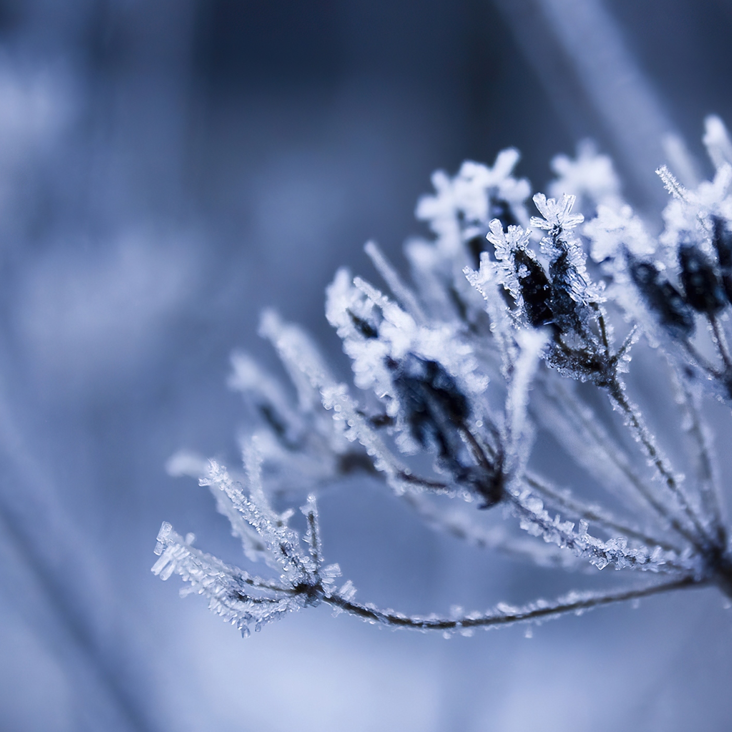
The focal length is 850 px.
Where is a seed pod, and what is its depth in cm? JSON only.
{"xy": [430, 403], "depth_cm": 3.9}
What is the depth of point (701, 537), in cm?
4.8
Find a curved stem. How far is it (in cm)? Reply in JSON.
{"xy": [503, 615], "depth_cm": 4.5}
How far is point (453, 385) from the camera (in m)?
0.04
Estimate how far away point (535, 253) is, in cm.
4.2
